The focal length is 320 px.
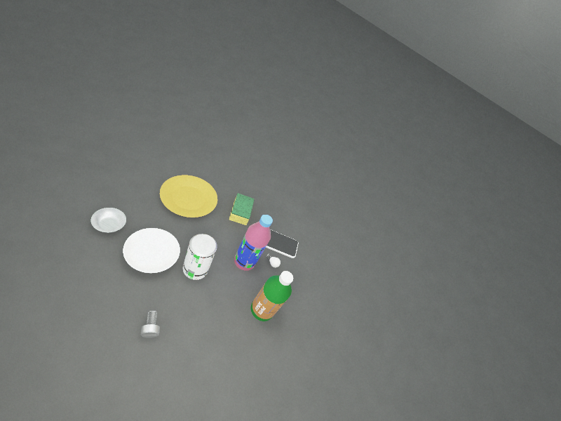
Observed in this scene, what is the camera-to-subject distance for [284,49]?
2051 millimetres

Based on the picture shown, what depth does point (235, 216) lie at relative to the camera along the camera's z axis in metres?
0.971

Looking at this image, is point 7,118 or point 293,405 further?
point 7,118

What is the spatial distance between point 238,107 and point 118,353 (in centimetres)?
108.8

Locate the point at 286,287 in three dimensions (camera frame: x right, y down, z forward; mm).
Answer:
(14, 176, 721)

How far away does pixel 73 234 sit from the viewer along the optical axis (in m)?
0.783

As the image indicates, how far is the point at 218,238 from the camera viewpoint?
3.046 feet

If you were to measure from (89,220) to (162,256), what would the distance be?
0.690ft

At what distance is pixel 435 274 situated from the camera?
1.171 m

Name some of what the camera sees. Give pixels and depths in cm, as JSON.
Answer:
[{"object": "bowl", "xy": [108, 219], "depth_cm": 83.7}, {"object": "can", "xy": [199, 256], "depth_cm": 73.6}, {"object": "bottle", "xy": [254, 243], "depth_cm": 80.0}]

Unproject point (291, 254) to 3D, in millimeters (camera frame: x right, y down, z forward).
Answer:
(34, 136, 979)

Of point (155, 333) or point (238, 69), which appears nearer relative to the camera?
point (155, 333)

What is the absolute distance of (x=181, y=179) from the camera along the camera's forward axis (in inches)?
39.70

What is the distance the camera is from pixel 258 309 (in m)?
0.787

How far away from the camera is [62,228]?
0.782 meters

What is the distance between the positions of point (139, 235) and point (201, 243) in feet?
0.620

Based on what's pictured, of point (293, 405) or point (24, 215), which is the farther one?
point (24, 215)

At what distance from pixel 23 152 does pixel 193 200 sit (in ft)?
1.563
